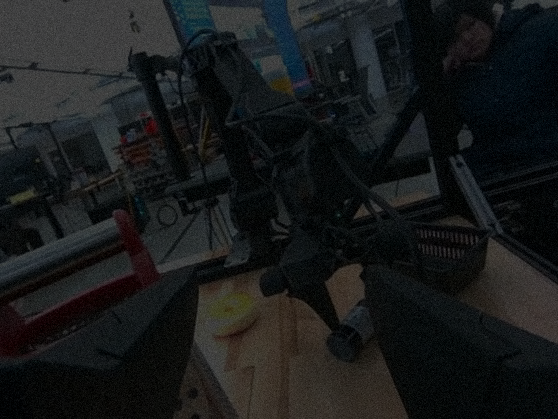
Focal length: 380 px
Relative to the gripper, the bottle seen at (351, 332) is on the right.
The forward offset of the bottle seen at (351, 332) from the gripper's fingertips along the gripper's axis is 25.7 centimetres.
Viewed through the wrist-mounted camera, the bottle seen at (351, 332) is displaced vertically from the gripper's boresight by 21.6 centimetres down.
